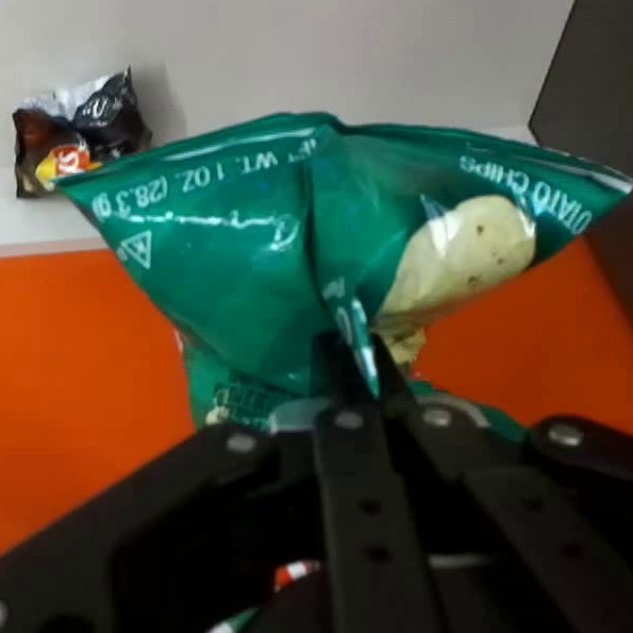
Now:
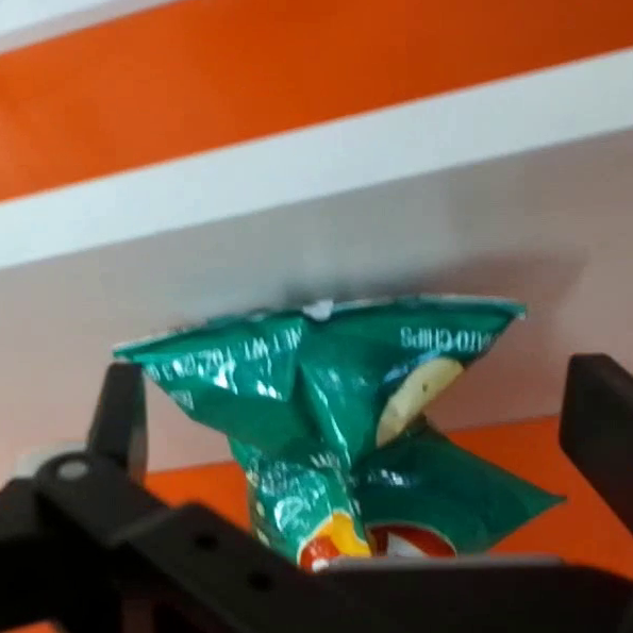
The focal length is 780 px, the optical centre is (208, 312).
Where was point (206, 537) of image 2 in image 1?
on the gripper
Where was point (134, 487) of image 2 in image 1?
on the gripper
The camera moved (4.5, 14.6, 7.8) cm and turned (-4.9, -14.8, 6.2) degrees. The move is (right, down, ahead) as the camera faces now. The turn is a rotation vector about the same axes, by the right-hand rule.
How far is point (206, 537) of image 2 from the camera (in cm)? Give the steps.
Match in image 1: it moves with the camera, so can't triangulate
Depth by eye ≈ 9.2 cm
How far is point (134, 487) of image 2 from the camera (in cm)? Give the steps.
Match in image 1: it moves with the camera, so can't triangulate
Depth by eye ≈ 11.1 cm
